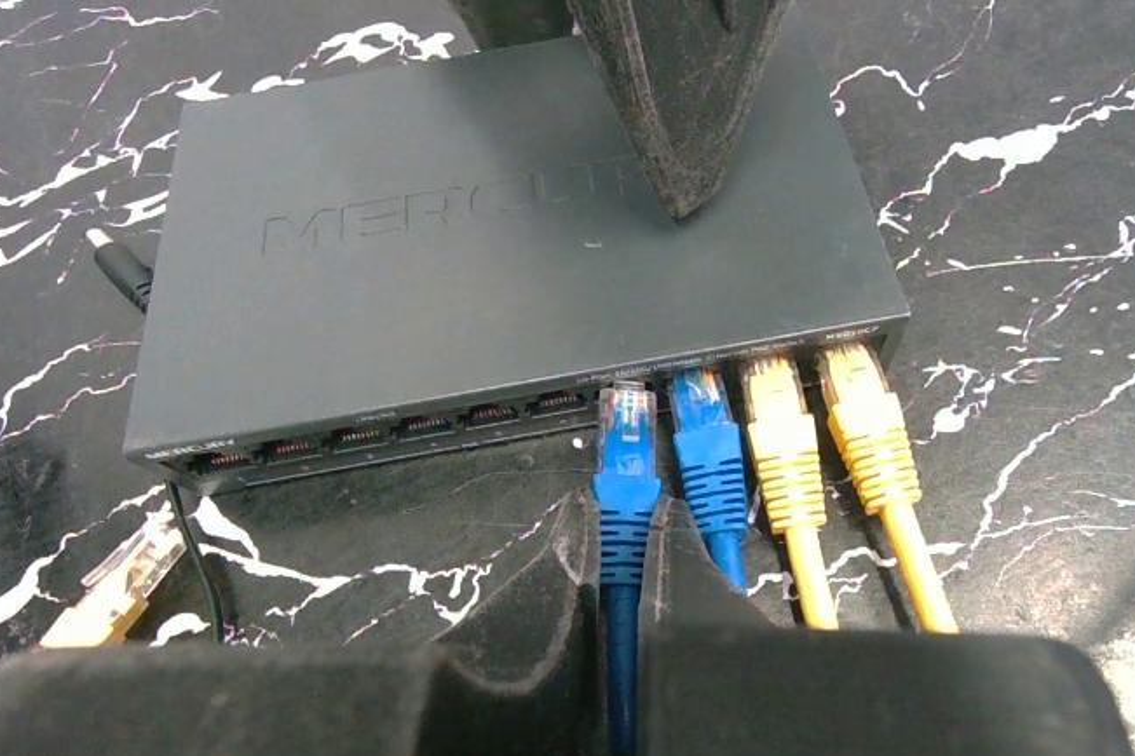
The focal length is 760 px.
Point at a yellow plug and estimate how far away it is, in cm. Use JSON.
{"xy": [781, 422], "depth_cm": 15.1}
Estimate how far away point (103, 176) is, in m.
0.216
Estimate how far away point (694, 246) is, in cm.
16.0
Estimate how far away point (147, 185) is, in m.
0.213
